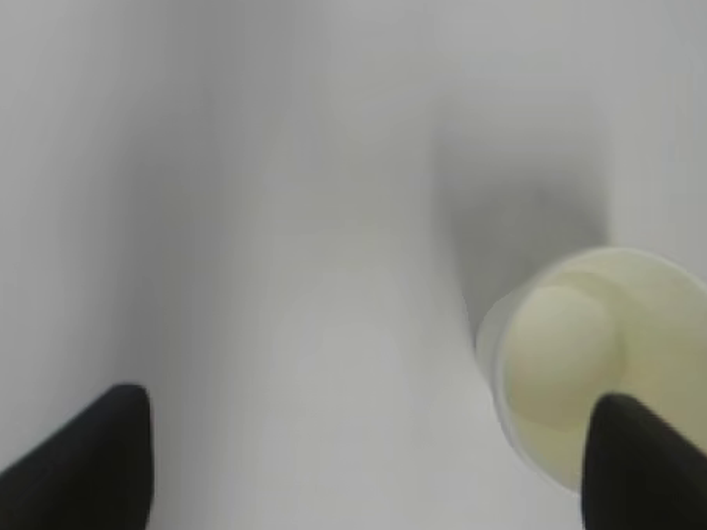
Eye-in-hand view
### Do you have the paper cup in sight?
Yep.

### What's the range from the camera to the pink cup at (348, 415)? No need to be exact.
No pink cup in view, so I can't say.

